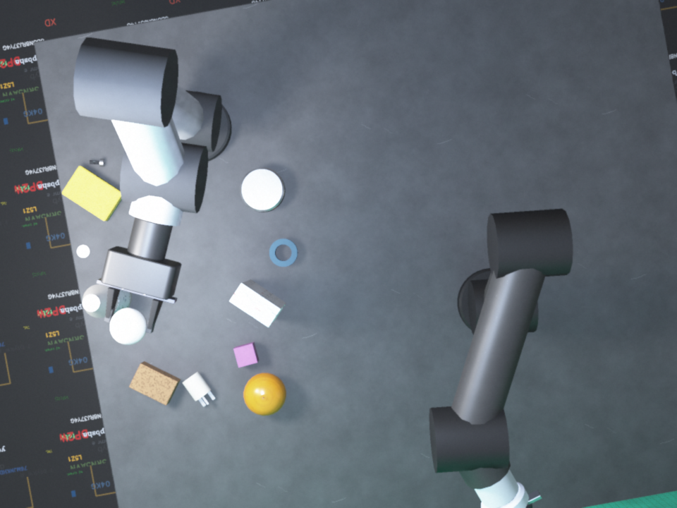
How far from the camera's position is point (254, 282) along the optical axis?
5.906 feet

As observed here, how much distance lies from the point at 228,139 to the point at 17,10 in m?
1.121

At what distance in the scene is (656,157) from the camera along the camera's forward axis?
5.933 feet

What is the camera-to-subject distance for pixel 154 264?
1.401 m

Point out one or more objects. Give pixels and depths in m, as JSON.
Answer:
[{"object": "bottle", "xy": [99, 298], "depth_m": 1.633}, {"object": "coin", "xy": [83, 251], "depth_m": 1.807}]

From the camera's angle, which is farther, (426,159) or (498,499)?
(426,159)

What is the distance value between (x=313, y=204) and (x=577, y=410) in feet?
2.135

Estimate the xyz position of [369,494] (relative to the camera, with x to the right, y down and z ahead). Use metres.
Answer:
(0.061, 0.469, 1.813)

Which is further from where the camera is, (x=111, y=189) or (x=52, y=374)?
(x=52, y=374)

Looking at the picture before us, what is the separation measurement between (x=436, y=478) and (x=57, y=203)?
135.1cm

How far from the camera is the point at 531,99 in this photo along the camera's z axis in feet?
5.930

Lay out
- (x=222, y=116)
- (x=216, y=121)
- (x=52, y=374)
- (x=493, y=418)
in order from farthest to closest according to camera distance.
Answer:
(x=52, y=374), (x=222, y=116), (x=216, y=121), (x=493, y=418)

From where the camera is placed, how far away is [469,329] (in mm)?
1811

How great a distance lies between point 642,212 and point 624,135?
0.503 ft

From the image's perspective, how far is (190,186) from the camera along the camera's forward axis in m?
1.365

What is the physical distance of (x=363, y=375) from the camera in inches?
71.31

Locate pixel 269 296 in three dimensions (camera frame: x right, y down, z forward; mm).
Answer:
(-127, 79, 1720)

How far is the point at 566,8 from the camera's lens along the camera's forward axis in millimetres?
1806
